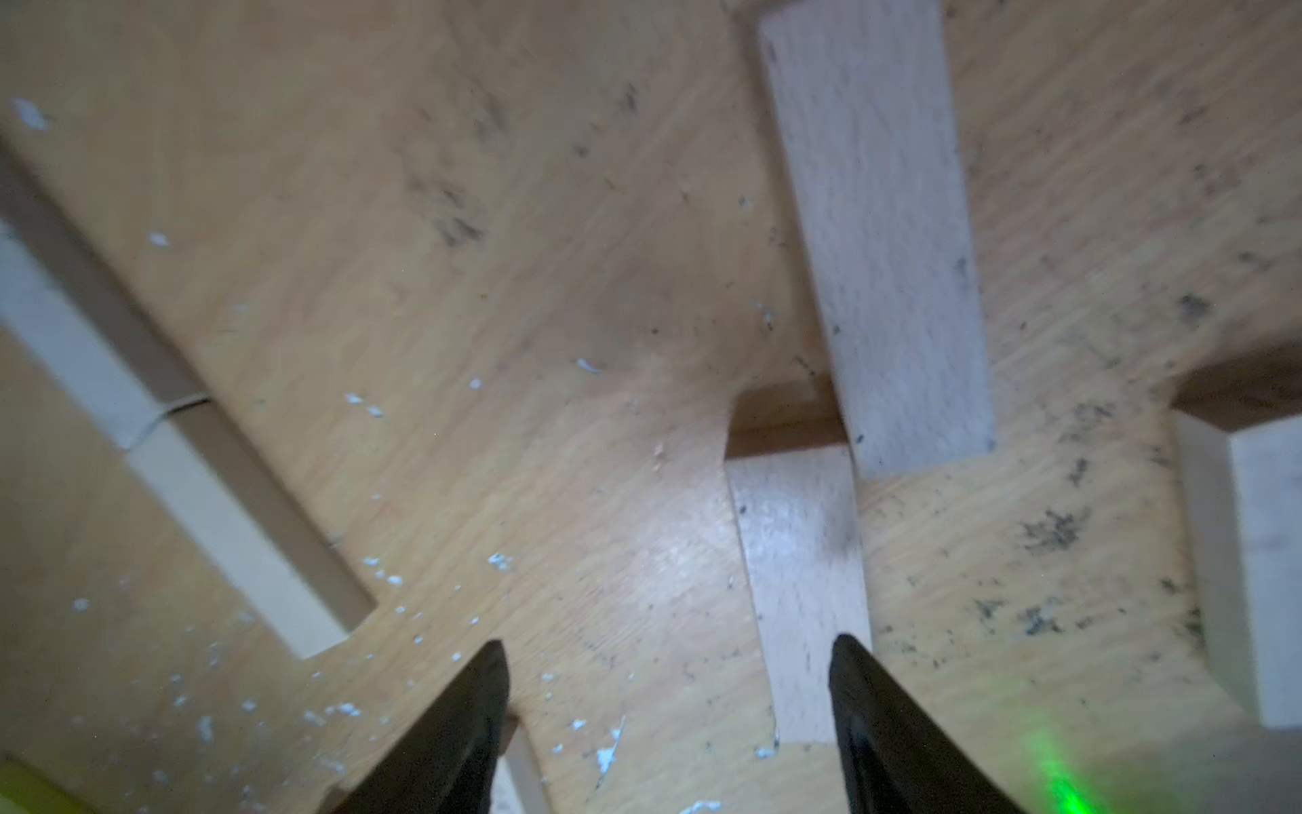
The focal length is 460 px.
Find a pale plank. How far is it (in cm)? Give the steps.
Location: (800, 577)
Edges: (752, 594), (862, 573)
Span in the image = sqrt((862 - 752)^2 + (594 - 573)^2) = 112 px
True span: about 2.8 cm
Depth = focal length * true span / span in the image = 460 * 2.8 / 112 = 11.5 cm
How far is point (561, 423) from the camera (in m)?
0.128
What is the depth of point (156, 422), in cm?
14.5
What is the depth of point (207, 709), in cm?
22.0
